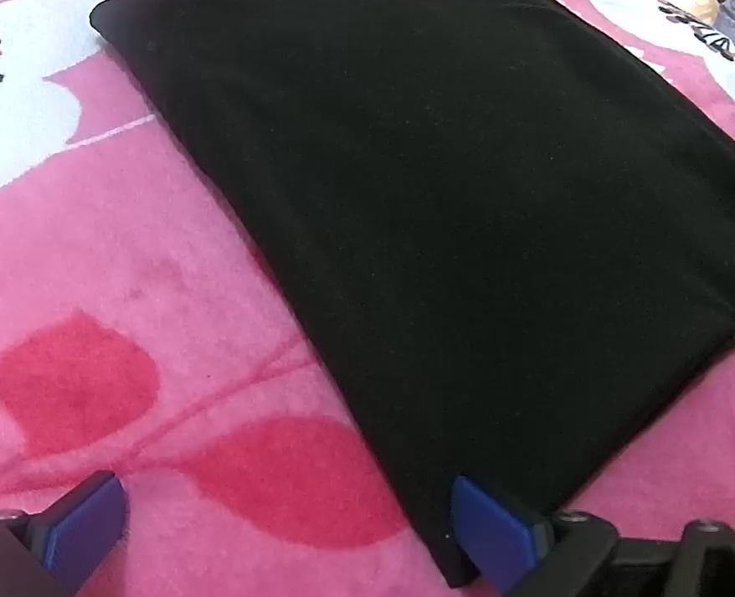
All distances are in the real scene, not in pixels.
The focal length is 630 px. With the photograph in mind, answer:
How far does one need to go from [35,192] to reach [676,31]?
37.3 centimetres

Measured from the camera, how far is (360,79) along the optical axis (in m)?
0.237

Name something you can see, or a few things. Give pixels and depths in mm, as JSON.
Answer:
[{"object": "folded rectangular cloth garment", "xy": [430, 201], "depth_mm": 203}]

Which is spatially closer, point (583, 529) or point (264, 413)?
point (583, 529)

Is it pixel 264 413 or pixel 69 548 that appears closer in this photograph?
pixel 69 548

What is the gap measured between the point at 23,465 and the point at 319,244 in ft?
0.349

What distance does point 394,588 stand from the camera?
0.451 feet

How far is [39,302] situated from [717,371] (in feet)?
0.723

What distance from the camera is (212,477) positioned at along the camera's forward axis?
148mm

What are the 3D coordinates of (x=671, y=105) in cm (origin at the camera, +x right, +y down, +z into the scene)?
(14.4, -9.1, 25.9)

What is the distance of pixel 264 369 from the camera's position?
169 mm

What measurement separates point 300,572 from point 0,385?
98 mm

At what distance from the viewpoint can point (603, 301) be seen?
0.188m

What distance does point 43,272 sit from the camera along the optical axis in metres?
0.179

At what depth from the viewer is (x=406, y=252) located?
19.0 centimetres

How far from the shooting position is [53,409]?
0.152m

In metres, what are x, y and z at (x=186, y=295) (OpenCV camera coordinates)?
(-0.054, -0.001, 0.181)

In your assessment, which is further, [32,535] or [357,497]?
[357,497]
